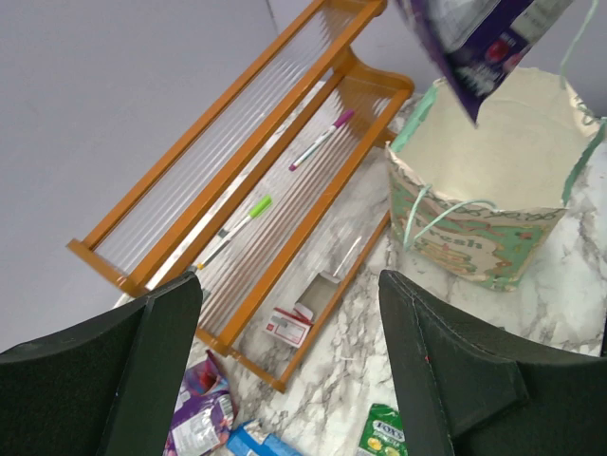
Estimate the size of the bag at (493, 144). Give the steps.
Real span ≈ 26.2 cm
Opposite edges: (433, 259), (535, 68)
Span in pixels = √((535 − 433)² + (259 − 68)²) = 217 px
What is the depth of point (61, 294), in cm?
60.6
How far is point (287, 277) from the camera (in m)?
0.641
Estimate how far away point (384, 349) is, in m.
0.546
